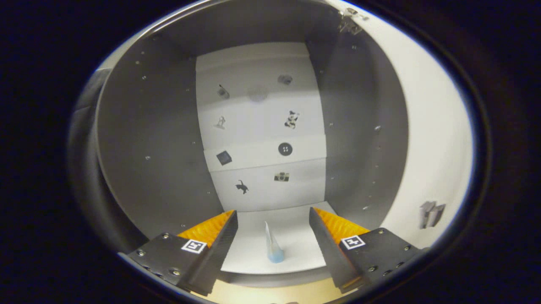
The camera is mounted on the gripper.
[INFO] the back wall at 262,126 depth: 36 cm
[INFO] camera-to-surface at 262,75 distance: 32 cm
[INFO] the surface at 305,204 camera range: 39 cm
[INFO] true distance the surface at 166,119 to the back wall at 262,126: 24 cm
